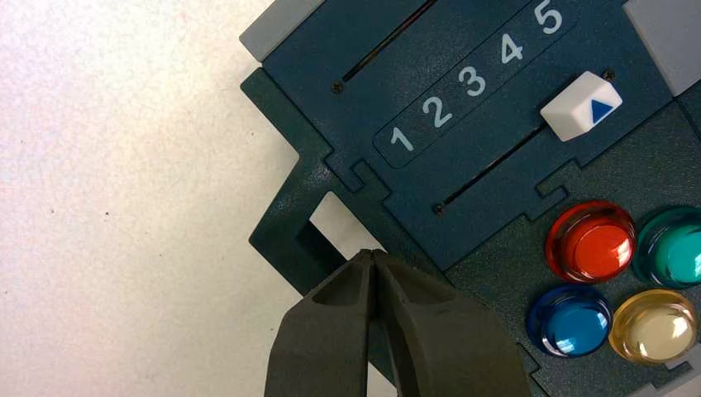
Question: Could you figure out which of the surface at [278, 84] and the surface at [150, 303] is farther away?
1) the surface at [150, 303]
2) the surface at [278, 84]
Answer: 1

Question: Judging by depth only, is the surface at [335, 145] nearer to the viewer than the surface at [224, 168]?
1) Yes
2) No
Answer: 1

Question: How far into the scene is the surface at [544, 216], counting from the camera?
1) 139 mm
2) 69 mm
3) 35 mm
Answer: 1

